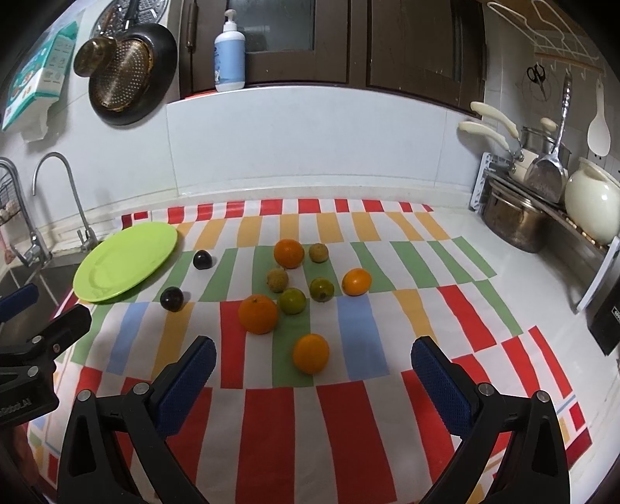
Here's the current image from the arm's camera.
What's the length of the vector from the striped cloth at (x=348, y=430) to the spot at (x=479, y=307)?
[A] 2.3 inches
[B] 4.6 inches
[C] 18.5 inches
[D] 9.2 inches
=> [D]
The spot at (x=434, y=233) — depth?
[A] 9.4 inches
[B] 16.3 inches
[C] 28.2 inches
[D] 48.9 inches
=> [B]
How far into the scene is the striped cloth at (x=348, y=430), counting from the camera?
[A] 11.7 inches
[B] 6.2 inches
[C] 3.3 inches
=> [B]
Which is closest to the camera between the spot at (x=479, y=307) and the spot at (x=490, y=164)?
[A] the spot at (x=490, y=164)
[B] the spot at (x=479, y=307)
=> [B]
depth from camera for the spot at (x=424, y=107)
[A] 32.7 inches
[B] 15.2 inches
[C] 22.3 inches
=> [B]
